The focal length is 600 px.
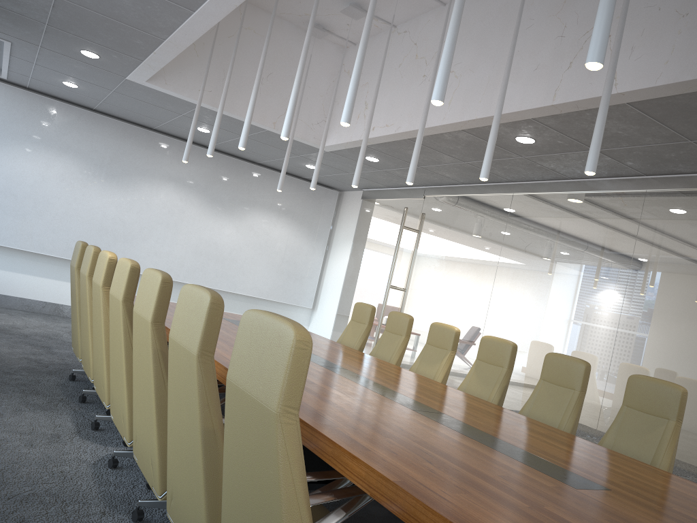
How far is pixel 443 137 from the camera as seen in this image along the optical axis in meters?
7.05

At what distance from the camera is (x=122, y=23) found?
18.7ft

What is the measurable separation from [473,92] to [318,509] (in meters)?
4.61

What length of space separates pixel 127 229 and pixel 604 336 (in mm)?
7755

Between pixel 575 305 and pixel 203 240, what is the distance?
673 centimetres

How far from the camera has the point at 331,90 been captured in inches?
350

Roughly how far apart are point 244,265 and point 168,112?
3527 mm

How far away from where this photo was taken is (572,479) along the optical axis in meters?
2.87

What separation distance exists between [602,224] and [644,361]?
1.69m

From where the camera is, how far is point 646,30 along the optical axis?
4.60m

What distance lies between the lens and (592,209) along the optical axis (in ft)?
23.9

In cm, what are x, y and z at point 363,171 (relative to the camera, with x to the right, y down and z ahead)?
(26, -150, 1011)

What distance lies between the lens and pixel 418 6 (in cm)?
718

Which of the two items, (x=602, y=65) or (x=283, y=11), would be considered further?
(x=283, y=11)

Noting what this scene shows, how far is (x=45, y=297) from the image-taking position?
10.1 m

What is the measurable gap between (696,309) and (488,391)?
2.31 metres

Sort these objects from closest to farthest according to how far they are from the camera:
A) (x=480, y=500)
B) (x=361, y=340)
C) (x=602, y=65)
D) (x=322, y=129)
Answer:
(x=480, y=500) → (x=602, y=65) → (x=361, y=340) → (x=322, y=129)

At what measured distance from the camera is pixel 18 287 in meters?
9.85

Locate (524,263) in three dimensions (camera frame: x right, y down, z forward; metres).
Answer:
(2.33, 0.02, 8.00)

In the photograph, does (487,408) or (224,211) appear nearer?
(487,408)

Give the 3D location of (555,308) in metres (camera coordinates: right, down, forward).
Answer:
(2.55, 0.58, 7.42)

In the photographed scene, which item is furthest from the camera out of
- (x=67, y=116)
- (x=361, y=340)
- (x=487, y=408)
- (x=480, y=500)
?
(x=67, y=116)

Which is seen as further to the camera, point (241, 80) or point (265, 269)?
point (265, 269)
